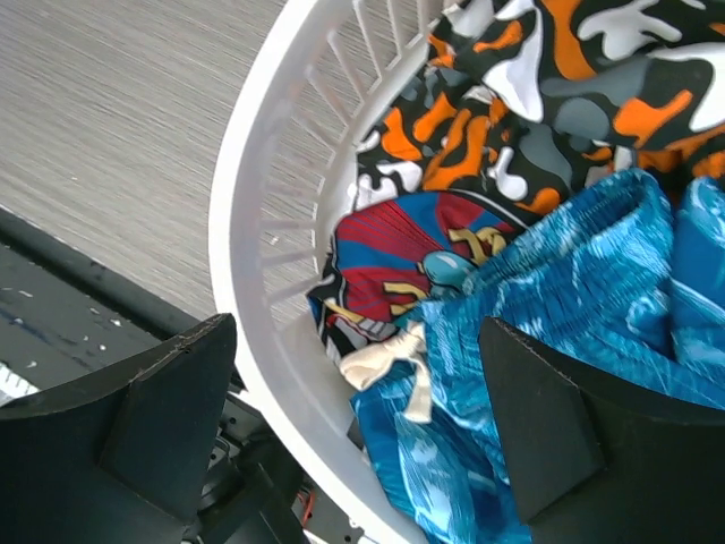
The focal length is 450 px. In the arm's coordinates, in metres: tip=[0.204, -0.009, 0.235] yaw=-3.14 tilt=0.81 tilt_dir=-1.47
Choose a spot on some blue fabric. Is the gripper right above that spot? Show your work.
Blue fabric: pixel (582, 282)
Where the gripper would land: (381, 284)
Error right in the picture ~ 0.109 m
Error up in the picture ~ 0.007 m
Picture right, in the arm's axes = (cos(yaw), sin(yaw)) = (cos(-3.14), sin(-3.14)) = (-1.000, -0.002)
Picture up, in the arm's axes = (-sin(yaw), cos(yaw)) = (0.002, -1.000)
Move = error right * picture right + error up * picture up = 0.109 * (-1.000, -0.002) + 0.007 * (0.002, -1.000) = (-0.109, -0.007) m
New position = tip + move = (0.204, -0.009) + (-0.109, -0.007) = (0.095, -0.016) m
Distance to move = sqrt((-0.109)**2 + (-0.007)**2) = 0.109 m
Lined up (within 0.02 m)? 0.109 >= 0.02, so no
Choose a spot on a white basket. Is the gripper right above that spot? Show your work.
White basket: pixel (288, 186)
Where the gripper would land: (381, 284)
Error right in the picture ~ -0.086 m
Error up in the picture ~ 0.074 m
Picture right, in the arm's axes = (cos(yaw), sin(yaw)) = (cos(-3.14), sin(-3.14)) = (-1.000, -0.002)
Picture up, in the arm's axes = (-sin(yaw), cos(yaw)) = (0.002, -1.000)
Move = error right * picture right + error up * picture up = -0.086 * (-1.000, -0.002) + 0.074 * (0.002, -1.000) = (0.086, -0.074) m
New position = tip + move = (0.204, -0.009) + (0.086, -0.074) = (0.290, -0.083) m
Distance to move = sqrt(0.086**2 + (-0.074)**2) = 0.113 m
Lined up (within 0.02 m)? 0.113 >= 0.02, so no
